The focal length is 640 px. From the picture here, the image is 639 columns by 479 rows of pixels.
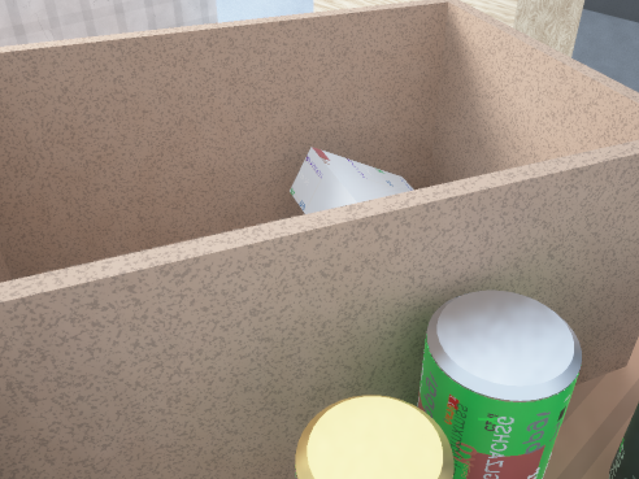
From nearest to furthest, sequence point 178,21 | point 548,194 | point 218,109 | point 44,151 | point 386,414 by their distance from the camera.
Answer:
point 386,414 → point 548,194 → point 44,151 → point 218,109 → point 178,21

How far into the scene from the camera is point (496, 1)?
1.187 m

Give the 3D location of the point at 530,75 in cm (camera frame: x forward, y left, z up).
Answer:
(42.7, -14.2, 11.0)

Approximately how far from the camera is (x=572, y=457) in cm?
35.9

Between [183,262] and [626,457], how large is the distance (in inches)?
9.58

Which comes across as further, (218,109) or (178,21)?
(178,21)

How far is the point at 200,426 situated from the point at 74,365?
6.9cm

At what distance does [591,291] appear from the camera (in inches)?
13.75

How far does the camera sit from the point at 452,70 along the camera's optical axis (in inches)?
20.31

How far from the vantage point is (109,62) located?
0.434 metres

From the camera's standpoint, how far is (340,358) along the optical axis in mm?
300

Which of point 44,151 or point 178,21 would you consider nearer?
point 44,151

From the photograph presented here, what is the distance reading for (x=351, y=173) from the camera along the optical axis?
0.481 m

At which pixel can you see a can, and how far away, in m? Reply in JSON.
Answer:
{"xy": [496, 406], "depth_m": 0.249}

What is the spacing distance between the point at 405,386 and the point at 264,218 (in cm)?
25.4

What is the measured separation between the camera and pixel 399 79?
523 millimetres

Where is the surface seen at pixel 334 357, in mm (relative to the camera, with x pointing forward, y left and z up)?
(298, -7, -55)

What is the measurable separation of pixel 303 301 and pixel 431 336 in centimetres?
5.7
